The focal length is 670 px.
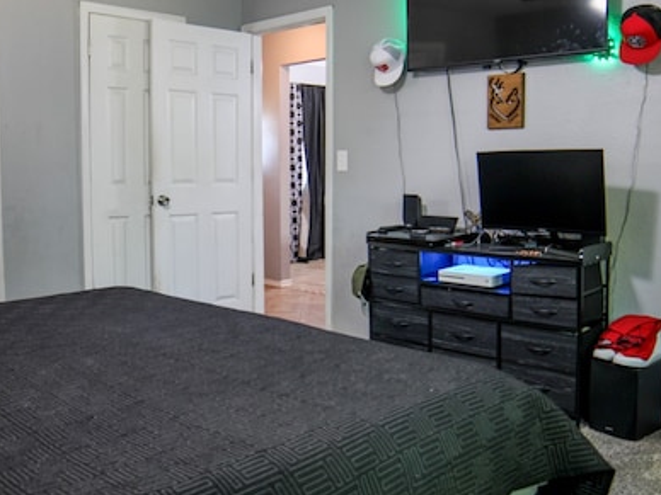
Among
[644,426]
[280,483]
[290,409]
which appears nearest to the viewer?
[280,483]

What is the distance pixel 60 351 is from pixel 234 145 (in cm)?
316

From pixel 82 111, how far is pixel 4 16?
0.66 meters

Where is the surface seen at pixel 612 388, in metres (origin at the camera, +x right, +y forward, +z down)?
(1.16, 2.77, 0.58)

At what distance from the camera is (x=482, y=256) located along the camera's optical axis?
9.96 ft

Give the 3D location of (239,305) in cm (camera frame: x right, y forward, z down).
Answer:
(-64, 476, 40)

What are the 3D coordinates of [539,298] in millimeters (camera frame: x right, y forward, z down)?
(898, 2876, 217)

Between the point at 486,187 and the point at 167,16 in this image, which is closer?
the point at 486,187

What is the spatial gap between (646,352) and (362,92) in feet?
7.23

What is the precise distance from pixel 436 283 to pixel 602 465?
174 centimetres

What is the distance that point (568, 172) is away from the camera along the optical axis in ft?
9.65

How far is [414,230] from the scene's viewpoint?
3518 millimetres

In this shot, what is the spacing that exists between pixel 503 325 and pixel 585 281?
411 mm

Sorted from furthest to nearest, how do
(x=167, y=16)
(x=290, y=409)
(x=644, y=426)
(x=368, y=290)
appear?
(x=167, y=16) > (x=368, y=290) > (x=644, y=426) > (x=290, y=409)

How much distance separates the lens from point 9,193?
12.5ft

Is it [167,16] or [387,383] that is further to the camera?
[167,16]

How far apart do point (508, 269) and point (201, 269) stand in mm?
2191

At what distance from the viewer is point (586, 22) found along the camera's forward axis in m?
2.98

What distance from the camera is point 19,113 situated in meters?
3.82

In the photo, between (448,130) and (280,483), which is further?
(448,130)

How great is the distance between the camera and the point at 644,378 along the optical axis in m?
2.73

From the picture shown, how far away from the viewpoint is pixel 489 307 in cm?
304

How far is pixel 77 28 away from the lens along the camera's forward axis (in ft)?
13.1
